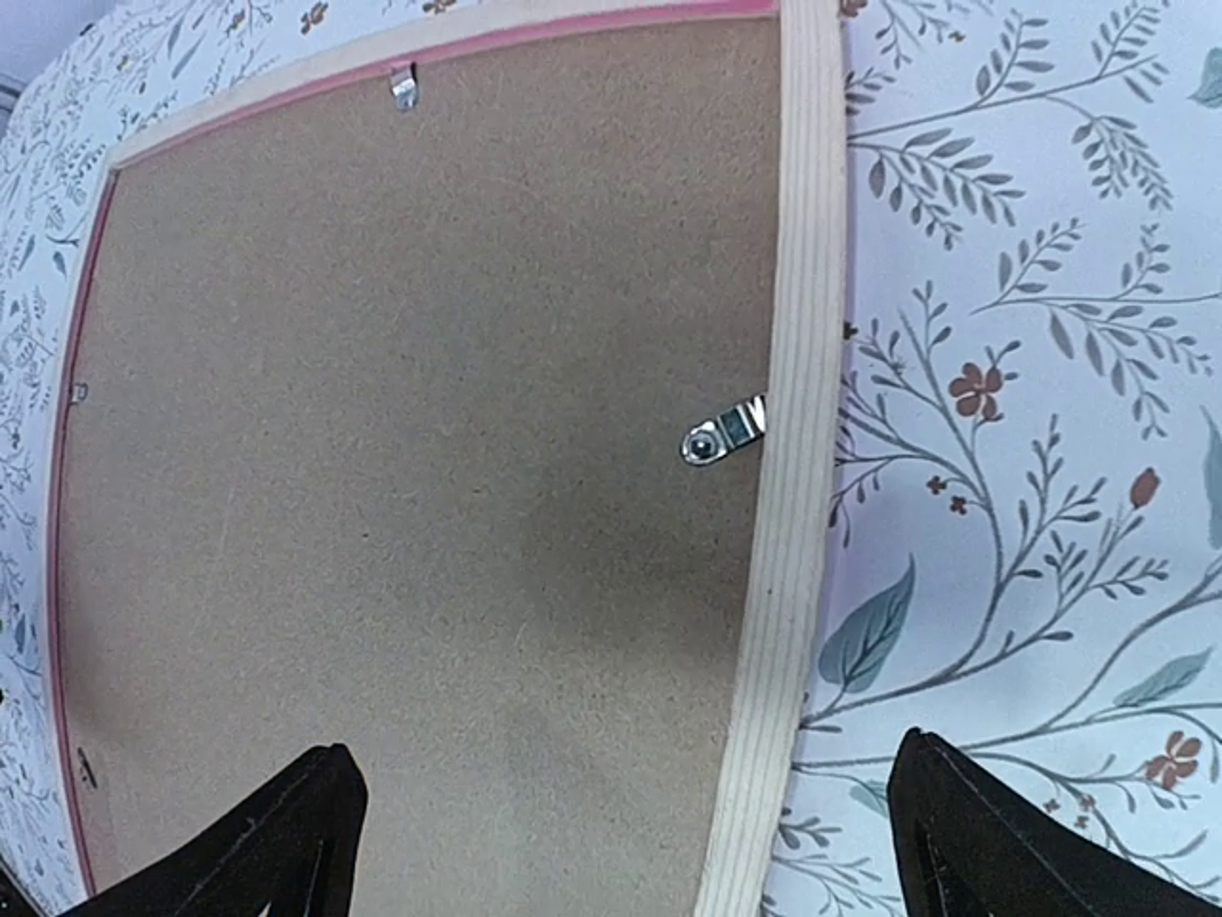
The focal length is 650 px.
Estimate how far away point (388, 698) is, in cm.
15.7
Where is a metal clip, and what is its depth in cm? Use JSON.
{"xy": [736, 428], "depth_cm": 13.3}
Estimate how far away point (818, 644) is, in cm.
13.6
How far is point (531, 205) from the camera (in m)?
0.153
